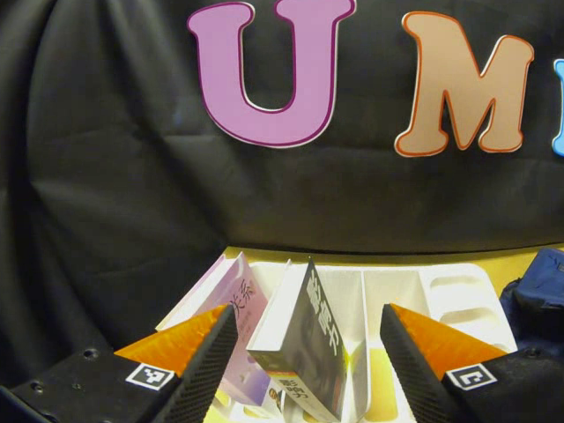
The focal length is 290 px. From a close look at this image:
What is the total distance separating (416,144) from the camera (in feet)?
1.471

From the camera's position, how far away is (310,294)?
294 millimetres

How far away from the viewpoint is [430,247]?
612 mm

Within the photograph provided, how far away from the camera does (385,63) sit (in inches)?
14.91

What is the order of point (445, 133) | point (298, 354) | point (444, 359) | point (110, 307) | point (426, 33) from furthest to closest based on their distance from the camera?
1. point (110, 307)
2. point (445, 133)
3. point (426, 33)
4. point (298, 354)
5. point (444, 359)

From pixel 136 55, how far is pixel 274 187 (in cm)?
40.9

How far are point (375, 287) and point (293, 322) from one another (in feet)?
0.627

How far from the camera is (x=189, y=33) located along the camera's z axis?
0.387 metres

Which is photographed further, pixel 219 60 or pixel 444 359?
pixel 219 60

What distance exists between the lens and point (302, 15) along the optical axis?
312 mm

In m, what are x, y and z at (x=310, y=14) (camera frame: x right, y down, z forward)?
(0.032, -0.316, 0.308)

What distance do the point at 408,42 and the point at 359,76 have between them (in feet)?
0.367

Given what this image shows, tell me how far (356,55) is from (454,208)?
0.415 metres

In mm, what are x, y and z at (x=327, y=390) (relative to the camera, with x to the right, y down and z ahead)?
(44, 236, 261)

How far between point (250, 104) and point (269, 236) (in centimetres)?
34.4

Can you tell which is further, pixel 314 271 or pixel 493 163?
pixel 493 163

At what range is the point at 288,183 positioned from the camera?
0.539 metres

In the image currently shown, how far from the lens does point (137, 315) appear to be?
624mm

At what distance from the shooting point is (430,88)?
0.385 m

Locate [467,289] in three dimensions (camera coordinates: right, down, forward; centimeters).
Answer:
(24.7, 12.9, 31.2)

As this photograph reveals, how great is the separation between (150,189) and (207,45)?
13.90 inches

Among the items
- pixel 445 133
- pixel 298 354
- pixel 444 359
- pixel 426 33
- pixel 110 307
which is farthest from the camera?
pixel 110 307

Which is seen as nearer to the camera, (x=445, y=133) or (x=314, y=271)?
(x=314, y=271)
